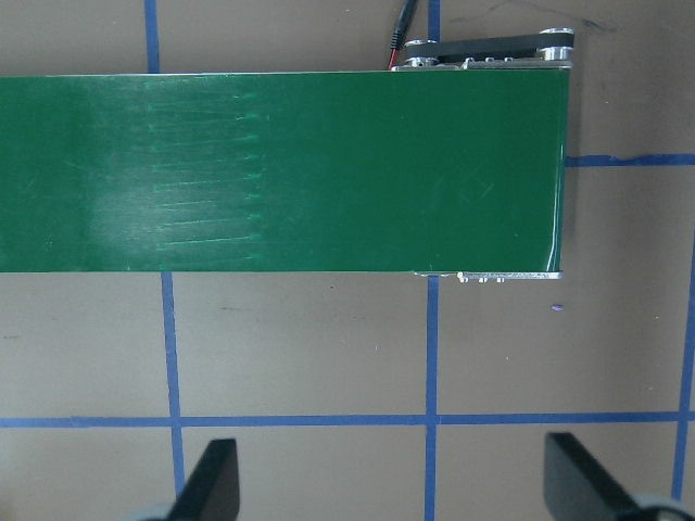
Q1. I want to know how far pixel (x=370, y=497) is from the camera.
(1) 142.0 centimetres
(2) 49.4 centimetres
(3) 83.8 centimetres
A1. (2)

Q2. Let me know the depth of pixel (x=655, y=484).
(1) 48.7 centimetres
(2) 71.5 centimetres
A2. (1)

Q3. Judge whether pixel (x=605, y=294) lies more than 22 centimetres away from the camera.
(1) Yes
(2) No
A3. (1)

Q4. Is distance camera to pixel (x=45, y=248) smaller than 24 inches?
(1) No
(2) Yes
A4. (2)

